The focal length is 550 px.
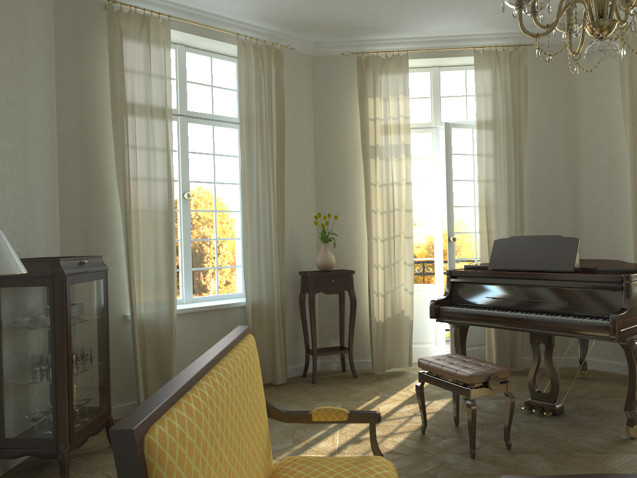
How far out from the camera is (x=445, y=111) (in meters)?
6.35

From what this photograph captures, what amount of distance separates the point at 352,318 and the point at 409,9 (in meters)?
3.08

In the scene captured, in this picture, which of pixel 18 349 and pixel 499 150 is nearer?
pixel 18 349

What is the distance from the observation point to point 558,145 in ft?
19.6

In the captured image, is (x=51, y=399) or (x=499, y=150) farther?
(x=499, y=150)

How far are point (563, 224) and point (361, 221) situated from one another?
7.15ft

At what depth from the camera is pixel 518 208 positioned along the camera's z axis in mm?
5787

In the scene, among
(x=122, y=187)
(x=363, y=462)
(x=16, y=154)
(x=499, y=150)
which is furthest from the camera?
(x=499, y=150)

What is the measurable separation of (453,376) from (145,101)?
3301 millimetres

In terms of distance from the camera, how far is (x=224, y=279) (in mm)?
5712

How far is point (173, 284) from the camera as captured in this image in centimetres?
468

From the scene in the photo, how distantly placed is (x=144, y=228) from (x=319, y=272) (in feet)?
5.89

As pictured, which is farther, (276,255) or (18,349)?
(276,255)

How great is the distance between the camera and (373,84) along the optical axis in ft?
19.3

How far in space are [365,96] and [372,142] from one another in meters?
0.51

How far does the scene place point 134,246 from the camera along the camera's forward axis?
181 inches

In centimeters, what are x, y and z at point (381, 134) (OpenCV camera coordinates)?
(67, -112, 588)

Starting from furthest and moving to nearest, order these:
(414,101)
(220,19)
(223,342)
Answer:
(414,101)
(220,19)
(223,342)

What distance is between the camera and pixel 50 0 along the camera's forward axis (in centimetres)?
432

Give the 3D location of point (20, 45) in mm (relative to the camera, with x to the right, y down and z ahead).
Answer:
(-2109, -1373, 3908)

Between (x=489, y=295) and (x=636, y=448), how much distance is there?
146 cm

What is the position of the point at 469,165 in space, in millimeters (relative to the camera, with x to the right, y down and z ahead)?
(1686, -824, 6166)

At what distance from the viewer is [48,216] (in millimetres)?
4200
